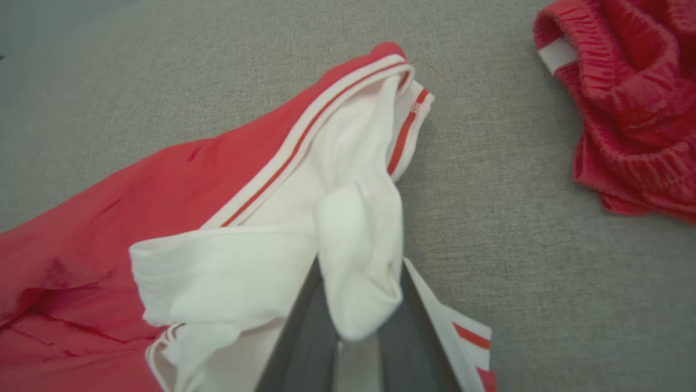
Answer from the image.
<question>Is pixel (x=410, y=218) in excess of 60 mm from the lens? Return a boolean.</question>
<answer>true</answer>
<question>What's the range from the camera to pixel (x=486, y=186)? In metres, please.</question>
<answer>0.134 m</answer>
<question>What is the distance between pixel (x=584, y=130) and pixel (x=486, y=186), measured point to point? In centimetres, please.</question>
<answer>5.1 cm</answer>
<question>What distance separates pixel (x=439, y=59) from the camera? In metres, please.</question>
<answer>0.163 m</answer>
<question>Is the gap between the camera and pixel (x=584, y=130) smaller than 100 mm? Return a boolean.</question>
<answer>false</answer>
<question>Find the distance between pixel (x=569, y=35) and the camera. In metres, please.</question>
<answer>0.116 m</answer>
